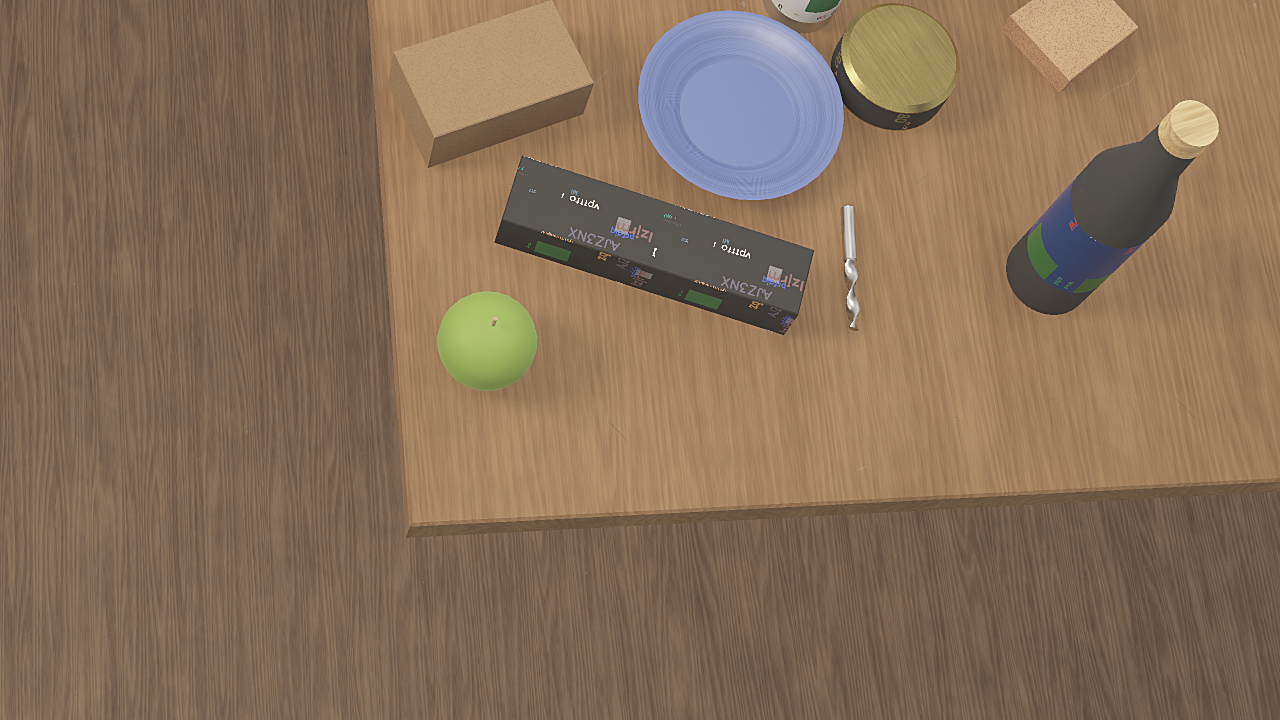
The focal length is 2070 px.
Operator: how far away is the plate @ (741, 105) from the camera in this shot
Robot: 142 centimetres
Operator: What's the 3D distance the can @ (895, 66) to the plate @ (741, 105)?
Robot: 11 centimetres
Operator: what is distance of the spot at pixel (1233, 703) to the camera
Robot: 232 centimetres
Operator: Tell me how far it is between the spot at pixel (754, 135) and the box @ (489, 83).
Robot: 19 centimetres
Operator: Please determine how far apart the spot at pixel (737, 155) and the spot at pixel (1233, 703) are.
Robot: 122 centimetres
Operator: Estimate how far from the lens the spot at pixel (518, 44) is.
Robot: 135 centimetres
